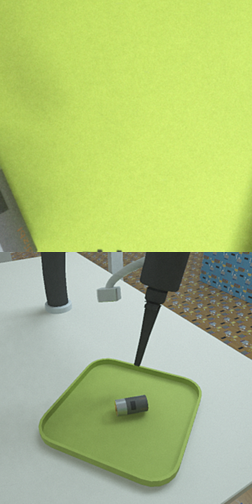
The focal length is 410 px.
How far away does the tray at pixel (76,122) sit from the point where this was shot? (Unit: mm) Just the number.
189
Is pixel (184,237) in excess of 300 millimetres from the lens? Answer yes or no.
no
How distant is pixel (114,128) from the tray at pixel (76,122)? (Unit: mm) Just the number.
18
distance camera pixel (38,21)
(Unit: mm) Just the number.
187
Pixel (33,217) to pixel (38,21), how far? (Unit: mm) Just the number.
94
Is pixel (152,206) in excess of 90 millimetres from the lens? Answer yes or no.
yes
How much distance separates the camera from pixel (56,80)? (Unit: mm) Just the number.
189
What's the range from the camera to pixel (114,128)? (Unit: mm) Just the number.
187
